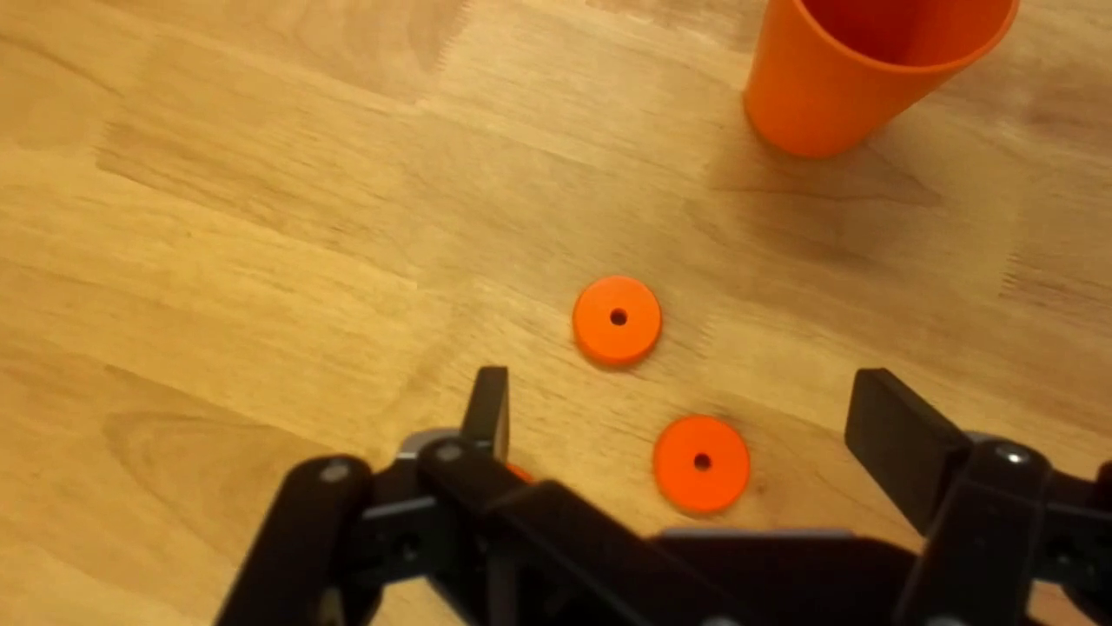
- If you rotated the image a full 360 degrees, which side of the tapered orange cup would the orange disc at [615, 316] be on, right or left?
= left
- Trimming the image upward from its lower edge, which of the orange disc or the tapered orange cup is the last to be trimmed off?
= the tapered orange cup
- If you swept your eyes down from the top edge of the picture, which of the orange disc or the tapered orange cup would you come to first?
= the tapered orange cup
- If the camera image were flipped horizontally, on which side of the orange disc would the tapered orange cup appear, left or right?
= left
